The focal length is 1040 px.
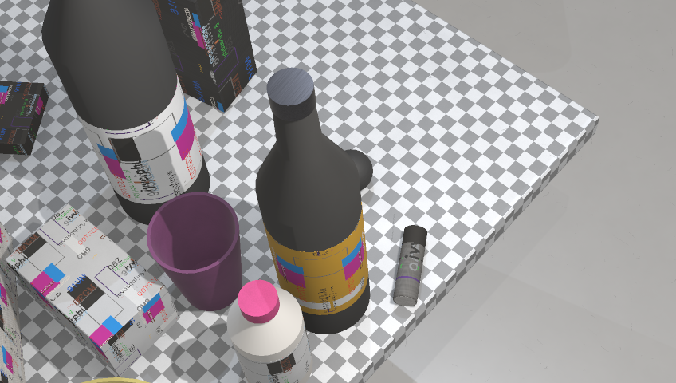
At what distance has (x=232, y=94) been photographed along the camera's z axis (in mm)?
1021

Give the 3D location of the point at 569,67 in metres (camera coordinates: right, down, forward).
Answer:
(0.466, -0.250, 2.091)

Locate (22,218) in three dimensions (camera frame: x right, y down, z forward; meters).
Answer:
(-0.296, 0.025, 0.975)

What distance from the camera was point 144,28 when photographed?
2.527ft

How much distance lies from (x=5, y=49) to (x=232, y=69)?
0.263 metres

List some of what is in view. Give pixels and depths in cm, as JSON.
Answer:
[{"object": "battery", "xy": [410, 266], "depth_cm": 89.8}, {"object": "bottle", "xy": [312, 211], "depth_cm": 72.6}]

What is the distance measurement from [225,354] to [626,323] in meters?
1.088

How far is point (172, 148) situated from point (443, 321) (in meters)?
1.034

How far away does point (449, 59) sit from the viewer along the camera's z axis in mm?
1039

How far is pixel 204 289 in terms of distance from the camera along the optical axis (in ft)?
2.821

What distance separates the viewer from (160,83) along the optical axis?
32.03 inches

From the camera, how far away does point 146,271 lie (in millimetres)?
863

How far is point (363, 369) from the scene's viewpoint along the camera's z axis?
34.44 inches

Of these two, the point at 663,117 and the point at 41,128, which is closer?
the point at 41,128

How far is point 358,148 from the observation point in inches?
38.98

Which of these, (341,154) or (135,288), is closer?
(341,154)

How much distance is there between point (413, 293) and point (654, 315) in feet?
3.419

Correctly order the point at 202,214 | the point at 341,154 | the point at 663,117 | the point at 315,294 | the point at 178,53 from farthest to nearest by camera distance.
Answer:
the point at 663,117 > the point at 178,53 > the point at 202,214 > the point at 315,294 > the point at 341,154
